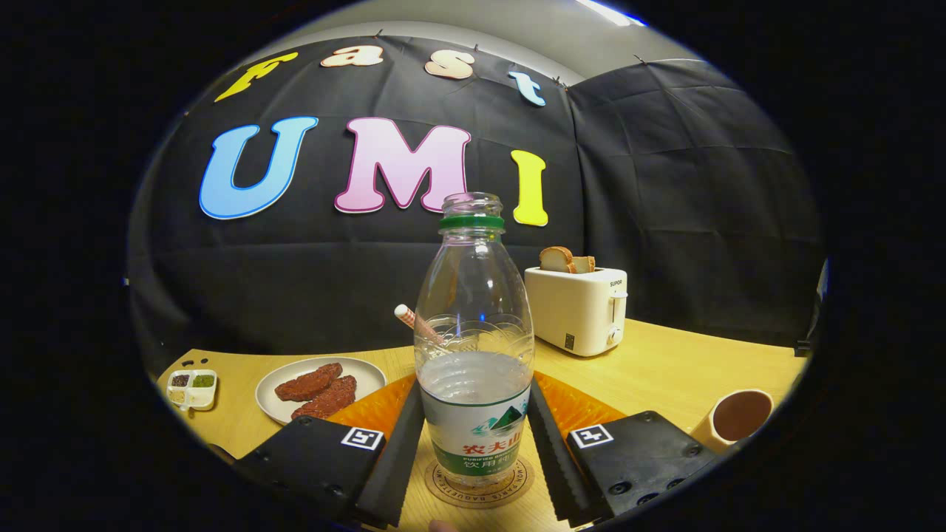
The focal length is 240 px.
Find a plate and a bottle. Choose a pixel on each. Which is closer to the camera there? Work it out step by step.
Plate: pixel (363, 370), depth ≈ 31.6 cm
Bottle: pixel (474, 338), depth ≈ 10.2 cm
Comparison: 10.2 < 31.6
Closer: bottle
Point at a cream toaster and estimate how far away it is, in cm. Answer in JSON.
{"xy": [576, 300], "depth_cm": 37.2}
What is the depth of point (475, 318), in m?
0.10
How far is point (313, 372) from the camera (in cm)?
28.1
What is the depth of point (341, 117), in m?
0.40
